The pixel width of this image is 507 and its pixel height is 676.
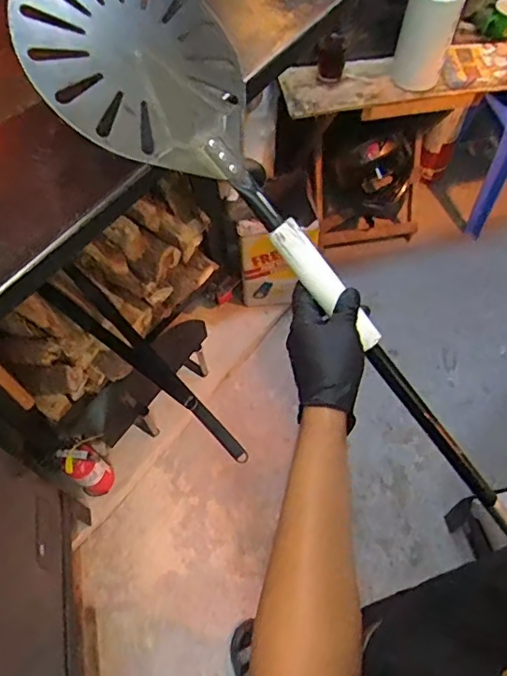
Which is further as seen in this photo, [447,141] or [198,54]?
[447,141]

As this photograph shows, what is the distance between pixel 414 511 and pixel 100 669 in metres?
0.952

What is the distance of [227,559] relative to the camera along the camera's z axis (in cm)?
149.3

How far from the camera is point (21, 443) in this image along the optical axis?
1.362 m

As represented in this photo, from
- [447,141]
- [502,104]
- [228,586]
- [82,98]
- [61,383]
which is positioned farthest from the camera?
[447,141]

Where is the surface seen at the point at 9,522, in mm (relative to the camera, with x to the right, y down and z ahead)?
(-630, 478, 1375)

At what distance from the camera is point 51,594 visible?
1.368m

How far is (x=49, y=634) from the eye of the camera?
132.9 centimetres

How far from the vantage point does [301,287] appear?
1.832 ft

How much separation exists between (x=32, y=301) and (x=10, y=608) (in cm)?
75.9

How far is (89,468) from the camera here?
135.9 centimetres

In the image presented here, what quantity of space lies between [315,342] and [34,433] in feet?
3.505

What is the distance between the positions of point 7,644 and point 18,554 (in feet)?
0.678

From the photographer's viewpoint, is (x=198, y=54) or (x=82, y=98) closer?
(x=82, y=98)

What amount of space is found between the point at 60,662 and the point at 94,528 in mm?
367

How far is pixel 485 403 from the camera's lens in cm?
174.0

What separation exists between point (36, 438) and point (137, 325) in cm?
38.6

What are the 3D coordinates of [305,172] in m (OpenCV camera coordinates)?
(0.166, -0.529, 1.802)

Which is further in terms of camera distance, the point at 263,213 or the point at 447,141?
the point at 447,141

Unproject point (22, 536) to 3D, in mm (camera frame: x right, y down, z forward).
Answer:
(-599, 515, 1382)

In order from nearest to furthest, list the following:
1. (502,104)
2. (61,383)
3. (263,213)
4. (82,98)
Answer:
(82,98), (263,213), (61,383), (502,104)

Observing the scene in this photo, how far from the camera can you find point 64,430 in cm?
159.7

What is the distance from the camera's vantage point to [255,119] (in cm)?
161.8
